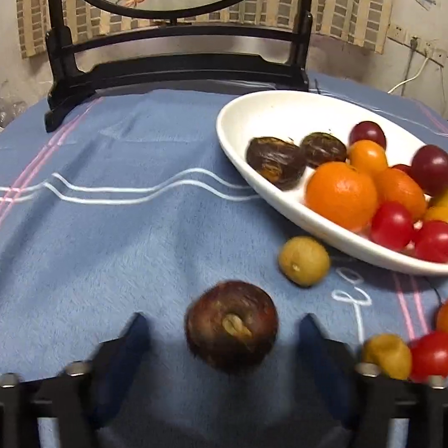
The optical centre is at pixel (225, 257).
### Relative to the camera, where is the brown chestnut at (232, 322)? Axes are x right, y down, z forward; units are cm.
0.4, 2.8, 10.4

